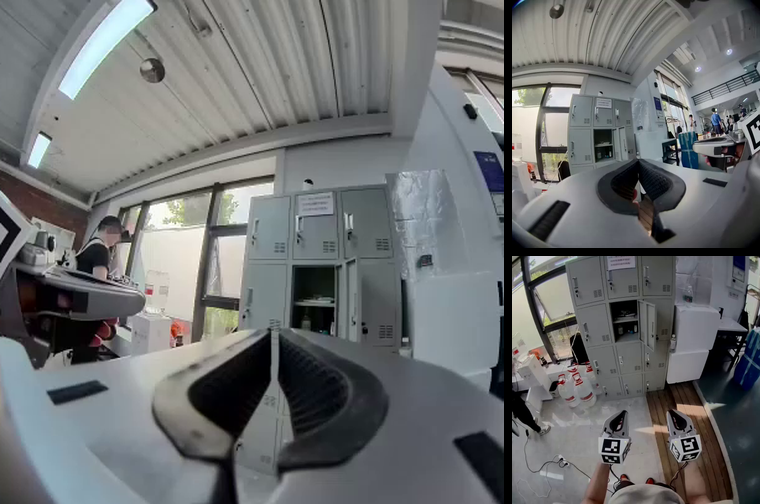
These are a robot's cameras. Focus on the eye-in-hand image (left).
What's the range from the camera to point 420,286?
0.66 metres

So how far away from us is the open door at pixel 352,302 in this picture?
0.72 metres

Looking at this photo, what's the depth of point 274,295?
1.05 metres

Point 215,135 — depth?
1.98 metres

